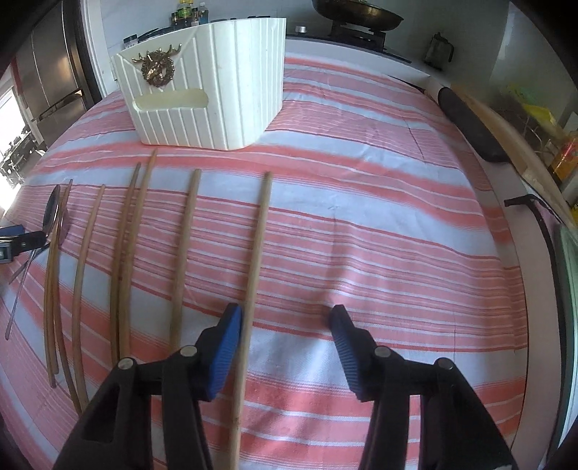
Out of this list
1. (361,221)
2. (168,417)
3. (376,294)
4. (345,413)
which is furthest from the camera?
(361,221)

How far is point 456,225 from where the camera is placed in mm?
156

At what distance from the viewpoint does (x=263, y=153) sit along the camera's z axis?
0.189 meters

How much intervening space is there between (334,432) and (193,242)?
0.489ft

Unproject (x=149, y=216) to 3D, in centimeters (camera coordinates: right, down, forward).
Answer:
(-10.9, -2.7, 15.2)

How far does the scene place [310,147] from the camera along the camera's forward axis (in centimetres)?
19.6

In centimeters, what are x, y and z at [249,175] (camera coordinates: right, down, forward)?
(-3.0, -6.1, 17.5)

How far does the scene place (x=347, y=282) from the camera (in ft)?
0.439

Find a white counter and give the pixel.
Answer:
(361, 56)

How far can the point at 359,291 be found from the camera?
13.1 cm

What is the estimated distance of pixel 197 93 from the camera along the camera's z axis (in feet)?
0.456

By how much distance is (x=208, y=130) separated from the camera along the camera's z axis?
0.173 metres

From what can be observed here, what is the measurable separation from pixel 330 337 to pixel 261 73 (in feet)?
0.689

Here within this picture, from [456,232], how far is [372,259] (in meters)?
0.096

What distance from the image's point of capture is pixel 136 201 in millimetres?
159

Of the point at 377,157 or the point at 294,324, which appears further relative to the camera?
the point at 377,157

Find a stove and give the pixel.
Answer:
(373,41)

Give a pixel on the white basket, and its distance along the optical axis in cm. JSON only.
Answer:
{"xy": [217, 90], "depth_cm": 13.6}

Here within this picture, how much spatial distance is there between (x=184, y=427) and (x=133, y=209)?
174 mm

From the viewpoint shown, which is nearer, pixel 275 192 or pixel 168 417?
pixel 168 417
